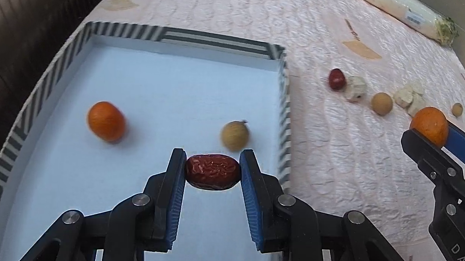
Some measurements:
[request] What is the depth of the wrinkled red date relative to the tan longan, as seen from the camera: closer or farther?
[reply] Closer
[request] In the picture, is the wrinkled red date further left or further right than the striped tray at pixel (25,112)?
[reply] Right
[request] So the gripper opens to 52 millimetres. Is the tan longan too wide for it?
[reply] No
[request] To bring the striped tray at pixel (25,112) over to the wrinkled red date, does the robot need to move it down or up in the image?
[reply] Down
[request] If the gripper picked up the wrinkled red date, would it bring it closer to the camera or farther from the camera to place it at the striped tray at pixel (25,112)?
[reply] Farther
